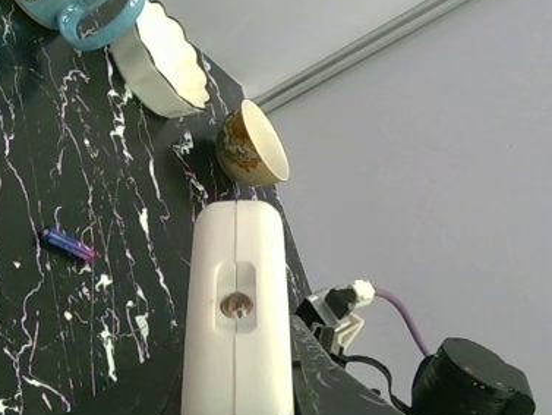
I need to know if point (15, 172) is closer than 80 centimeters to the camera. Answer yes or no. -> Yes.
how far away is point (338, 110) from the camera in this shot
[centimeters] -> Around 97.6 centimeters.
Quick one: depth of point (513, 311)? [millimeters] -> Around 784 millimeters.
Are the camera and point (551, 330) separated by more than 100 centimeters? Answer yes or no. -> No.
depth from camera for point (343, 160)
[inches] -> Around 37.3 inches.
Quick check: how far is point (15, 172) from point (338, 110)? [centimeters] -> Around 66.3 centimeters.
